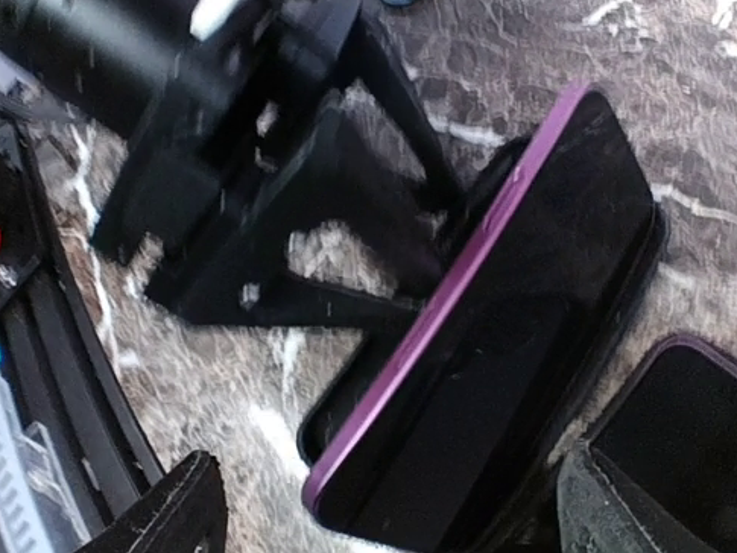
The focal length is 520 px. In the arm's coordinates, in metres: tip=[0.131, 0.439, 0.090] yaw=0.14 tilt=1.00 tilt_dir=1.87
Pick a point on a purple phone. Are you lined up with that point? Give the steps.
Purple phone: pixel (433, 450)
Where the gripper would land, going straight down: (434, 485)
Offset right in the image ~ 0.001 m
Offset up in the image ~ 0.010 m
Image right, in the arm's axes = (cos(yaw), sin(yaw)) = (cos(0.14), sin(0.14)) = (0.990, 0.140)
Image up, in the arm's axes = (-sin(yaw), cos(yaw)) = (-0.140, 0.990)
Move = offset right * image right + offset up * image up = 0.001 * (0.990, 0.140) + 0.010 * (-0.140, 0.990) = (0.000, 0.010) m
Goal = tip + move = (0.131, 0.439) + (0.000, 0.010) = (0.131, 0.449) m
Distance to move = sqrt(0.000**2 + 0.010**2) = 0.010 m
Lined up (within 0.02 m)? 0.010 < 0.02, so yes
